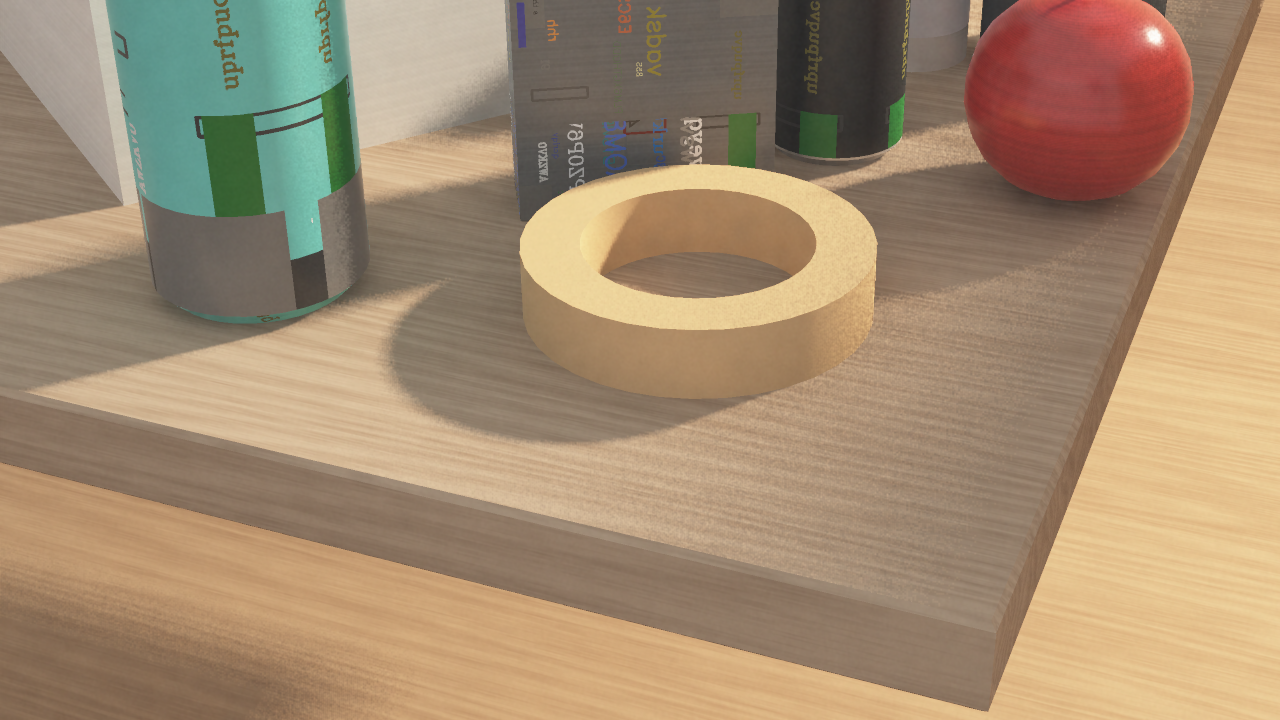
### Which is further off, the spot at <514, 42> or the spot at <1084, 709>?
the spot at <1084, 709>

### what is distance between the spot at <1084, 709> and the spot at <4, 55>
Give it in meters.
0.96 m

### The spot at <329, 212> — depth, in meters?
0.61 m

